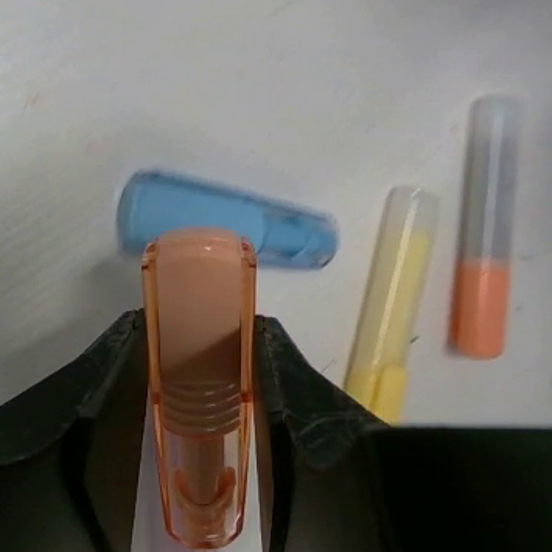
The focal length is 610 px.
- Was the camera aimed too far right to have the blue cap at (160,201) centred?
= yes
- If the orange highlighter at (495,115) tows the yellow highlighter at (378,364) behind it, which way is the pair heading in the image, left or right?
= right
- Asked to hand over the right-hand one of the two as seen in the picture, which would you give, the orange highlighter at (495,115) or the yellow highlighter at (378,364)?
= the orange highlighter
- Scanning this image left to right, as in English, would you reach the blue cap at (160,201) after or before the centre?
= before
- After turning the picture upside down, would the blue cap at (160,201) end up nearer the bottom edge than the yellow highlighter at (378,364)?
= yes
